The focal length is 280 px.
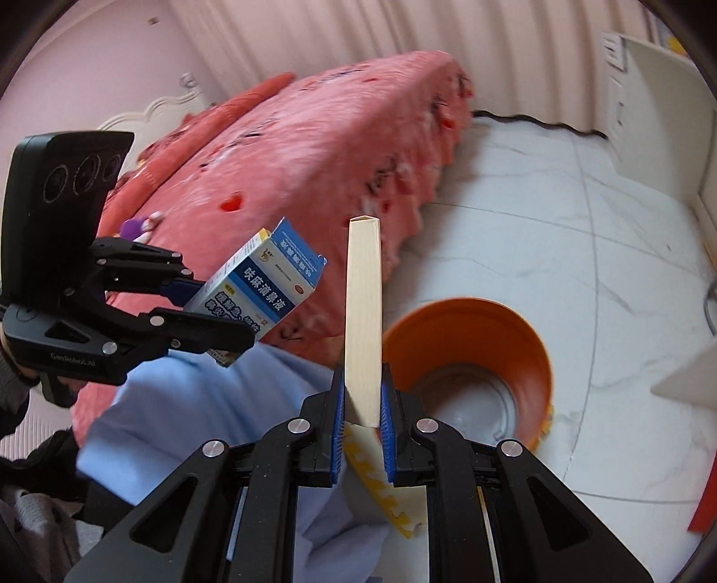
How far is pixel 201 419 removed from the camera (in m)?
0.20

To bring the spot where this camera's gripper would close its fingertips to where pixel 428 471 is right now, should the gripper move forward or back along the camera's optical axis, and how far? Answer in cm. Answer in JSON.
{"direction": "back", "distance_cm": 6.4}

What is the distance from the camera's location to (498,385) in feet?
1.56

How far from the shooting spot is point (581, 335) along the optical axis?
21.32 inches

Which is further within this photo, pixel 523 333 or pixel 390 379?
pixel 523 333

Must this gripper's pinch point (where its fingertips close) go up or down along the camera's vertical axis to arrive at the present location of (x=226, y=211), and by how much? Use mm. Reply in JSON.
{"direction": "up", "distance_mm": 178}

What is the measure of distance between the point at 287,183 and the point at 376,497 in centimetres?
60.5

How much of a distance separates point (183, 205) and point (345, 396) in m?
0.56

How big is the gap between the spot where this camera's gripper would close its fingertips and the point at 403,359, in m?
0.29

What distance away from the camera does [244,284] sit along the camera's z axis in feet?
0.41

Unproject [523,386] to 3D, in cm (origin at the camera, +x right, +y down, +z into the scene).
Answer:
(28.0, 13.9, 39.4)

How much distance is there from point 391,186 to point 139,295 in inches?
23.32

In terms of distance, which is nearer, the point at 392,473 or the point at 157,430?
the point at 392,473

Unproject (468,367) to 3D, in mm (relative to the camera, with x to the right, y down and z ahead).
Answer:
(223, 127, 519)

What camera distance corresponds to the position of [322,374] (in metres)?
0.54

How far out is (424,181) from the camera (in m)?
0.79

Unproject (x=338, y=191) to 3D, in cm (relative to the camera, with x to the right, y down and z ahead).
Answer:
(-3.6, -21.2, 49.2)

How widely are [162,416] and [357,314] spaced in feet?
0.68

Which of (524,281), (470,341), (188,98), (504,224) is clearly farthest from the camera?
(188,98)

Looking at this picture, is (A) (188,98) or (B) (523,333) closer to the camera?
(B) (523,333)

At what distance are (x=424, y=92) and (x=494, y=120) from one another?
964 millimetres

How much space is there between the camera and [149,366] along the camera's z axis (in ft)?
0.72

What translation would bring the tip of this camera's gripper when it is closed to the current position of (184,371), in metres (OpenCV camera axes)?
(-0.167, 0.029, 0.094)

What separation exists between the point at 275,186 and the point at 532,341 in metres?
0.42

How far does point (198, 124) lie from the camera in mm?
1012

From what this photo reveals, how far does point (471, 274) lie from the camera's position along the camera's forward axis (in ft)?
2.49

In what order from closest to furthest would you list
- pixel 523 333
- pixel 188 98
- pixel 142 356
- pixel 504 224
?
1. pixel 142 356
2. pixel 523 333
3. pixel 504 224
4. pixel 188 98
